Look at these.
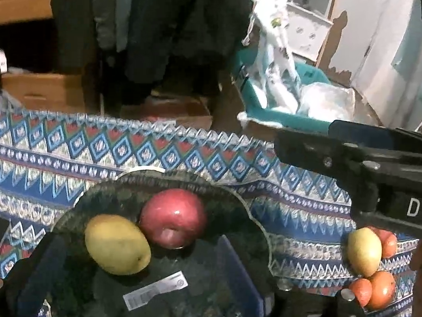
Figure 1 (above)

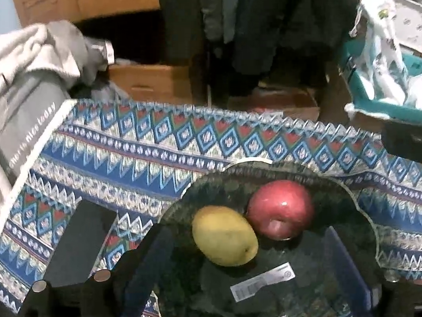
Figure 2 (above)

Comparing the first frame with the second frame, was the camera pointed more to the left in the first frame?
no
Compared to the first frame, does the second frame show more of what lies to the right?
no
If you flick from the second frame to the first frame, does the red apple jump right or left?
left
